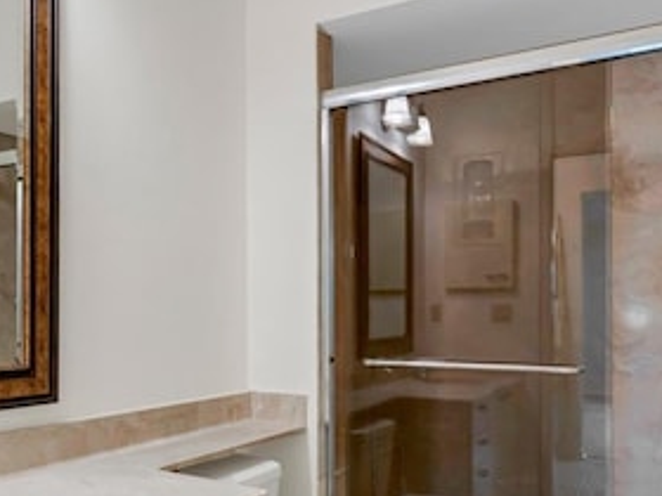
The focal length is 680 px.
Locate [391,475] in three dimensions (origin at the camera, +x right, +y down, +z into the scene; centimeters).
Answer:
(21, 84, 248)

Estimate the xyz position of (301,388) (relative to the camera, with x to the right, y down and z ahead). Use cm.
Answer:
(-11, 51, 241)

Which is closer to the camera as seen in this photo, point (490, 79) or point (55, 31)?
point (55, 31)

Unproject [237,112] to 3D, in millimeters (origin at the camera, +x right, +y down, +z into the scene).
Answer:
(-356, -488, 2534)

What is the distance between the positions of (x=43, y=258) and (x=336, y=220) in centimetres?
115

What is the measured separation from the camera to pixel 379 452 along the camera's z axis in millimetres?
2496

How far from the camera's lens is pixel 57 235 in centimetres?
170

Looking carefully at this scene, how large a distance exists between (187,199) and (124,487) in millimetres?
1072

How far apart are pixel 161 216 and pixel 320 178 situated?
25.1 inches

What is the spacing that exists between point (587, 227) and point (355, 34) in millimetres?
1064

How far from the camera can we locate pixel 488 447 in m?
2.43

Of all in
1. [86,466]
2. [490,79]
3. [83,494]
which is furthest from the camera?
[490,79]

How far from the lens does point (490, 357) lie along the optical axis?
2.42 m

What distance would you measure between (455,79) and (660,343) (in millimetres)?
1431

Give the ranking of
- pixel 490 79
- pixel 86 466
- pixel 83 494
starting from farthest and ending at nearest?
pixel 490 79 > pixel 86 466 > pixel 83 494

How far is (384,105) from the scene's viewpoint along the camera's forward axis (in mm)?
2510

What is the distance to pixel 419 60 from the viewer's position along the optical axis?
299 centimetres

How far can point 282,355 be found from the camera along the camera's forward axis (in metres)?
2.45

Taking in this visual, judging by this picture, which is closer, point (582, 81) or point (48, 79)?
point (48, 79)

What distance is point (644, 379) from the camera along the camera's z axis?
2.97 m

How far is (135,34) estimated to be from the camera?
205cm

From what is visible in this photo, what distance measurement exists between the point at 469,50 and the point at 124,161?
1549mm

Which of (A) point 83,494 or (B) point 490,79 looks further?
(B) point 490,79
